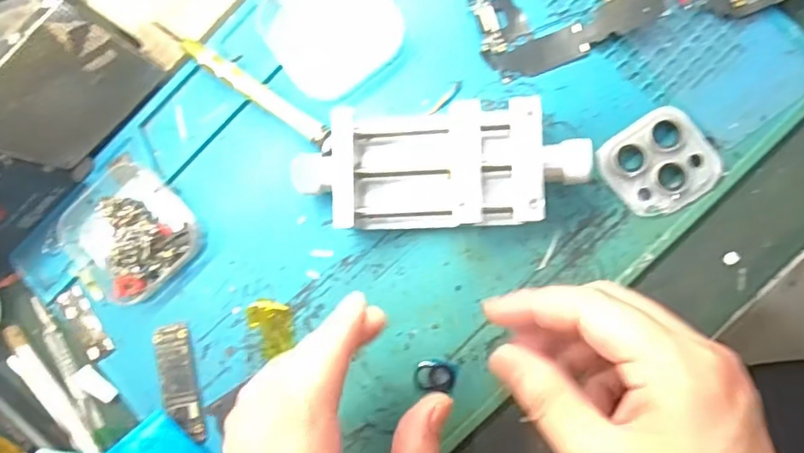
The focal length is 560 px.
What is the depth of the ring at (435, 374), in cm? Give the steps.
Opposite edges: (413, 376), (457, 376)
Actual size ≈ 2.2 cm
Size in pixels = 457 - 413 = 44 px
Distance from the camera = focal length · actual size / size in pixels = 560 · 2.2 / 44 = 28.0 cm
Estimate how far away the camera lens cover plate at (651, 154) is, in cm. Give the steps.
Opposite edges: (615, 194), (702, 132)
Actual size ≈ 5.1 cm
Size in pixels = √((702 - 615)² + (194 - 132)²) = 107 px
Distance from the camera = focal length · actual size / size in pixels = 560 · 5.1 / 107 = 26.7 cm
